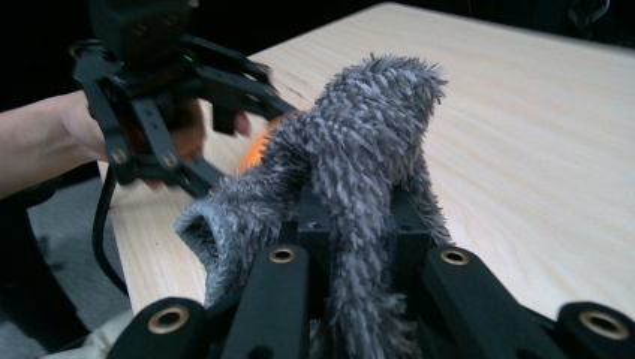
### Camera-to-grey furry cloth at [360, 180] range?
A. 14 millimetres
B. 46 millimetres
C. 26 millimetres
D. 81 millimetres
D.

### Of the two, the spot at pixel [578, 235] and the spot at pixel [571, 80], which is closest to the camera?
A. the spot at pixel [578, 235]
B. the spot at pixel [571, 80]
A.

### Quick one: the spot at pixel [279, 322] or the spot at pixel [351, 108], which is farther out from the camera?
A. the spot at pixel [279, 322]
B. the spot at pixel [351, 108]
B.

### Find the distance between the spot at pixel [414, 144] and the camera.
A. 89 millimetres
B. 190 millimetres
A.

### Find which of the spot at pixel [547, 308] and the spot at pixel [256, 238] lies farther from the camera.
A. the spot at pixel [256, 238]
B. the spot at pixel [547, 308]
B.

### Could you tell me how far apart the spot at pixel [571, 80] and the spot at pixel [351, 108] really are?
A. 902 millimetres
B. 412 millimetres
B.

